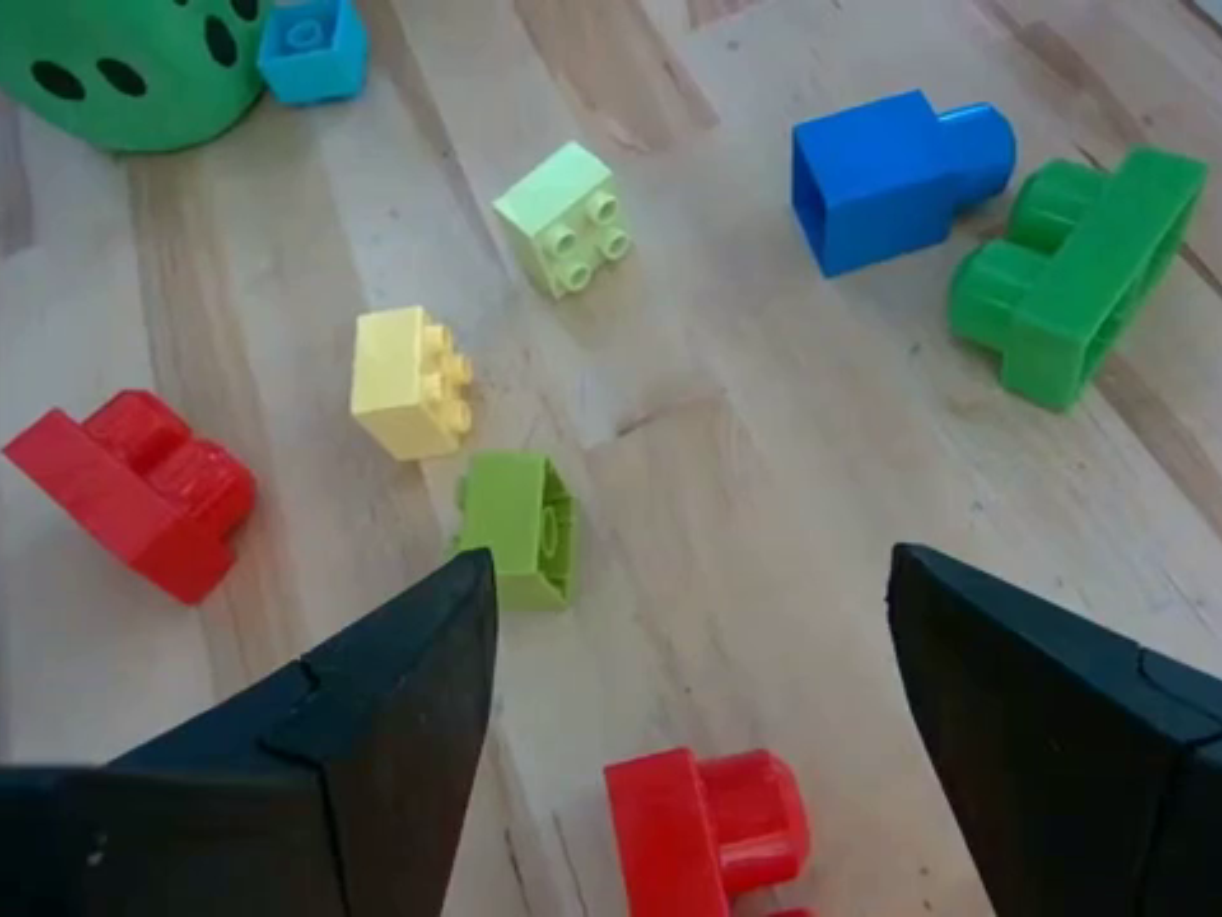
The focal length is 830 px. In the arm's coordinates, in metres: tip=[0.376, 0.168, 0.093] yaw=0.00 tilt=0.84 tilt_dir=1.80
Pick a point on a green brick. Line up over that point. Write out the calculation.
Green brick: pixel (1052, 284)
Where the gripper would land: (785, 712)
Error right in the image: about 0.073 m
Error up in the image: about 0.093 m
Image right, in the arm's axes = (cos(yaw), sin(yaw)) = (cos(0.00), sin(0.00)) = (1.000, 0.000)
Image up, in the arm's axes = (-sin(yaw), cos(yaw)) = (0.000, 1.000)
Move = error right * image right + error up * image up = 0.073 * (1.000, 0.000) + 0.093 * (0.000, 1.000) = (0.073, 0.093) m
Target = tip + move = (0.376, 0.168) + (0.073, 0.093) = (0.449, 0.261) m
Length of the move = sqrt(0.073^2 + 0.093^2) = 0.118 m
Lined up before the move (within 0.02 m)? 0.118 >= 0.02, so no
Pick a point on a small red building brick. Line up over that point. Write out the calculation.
Small red building brick: pixel (146, 482)
Where the gripper would land: (785, 712)
Error right in the image: about -0.163 m
Error up in the image: about 0.059 m
Image right, in the arm's axes = (cos(yaw), sin(yaw)) = (cos(0.00), sin(0.00)) = (1.000, 0.000)
Image up, in the arm's axes = (-sin(yaw), cos(yaw)) = (0.000, 1.000)
Move = error right * image right + error up * image up = -0.163 * (1.000, 0.000) + 0.059 * (0.000, 1.000) = (-0.163, 0.059) m
Target = tip + move = (0.376, 0.168) + (-0.163, 0.059) = (0.213, 0.227) m
Length of the move = sqrt((-0.163)^2 + 0.059^2) = 0.173 m
Lined up before the move (within 0.02 m)? 0.173 >= 0.02, so no
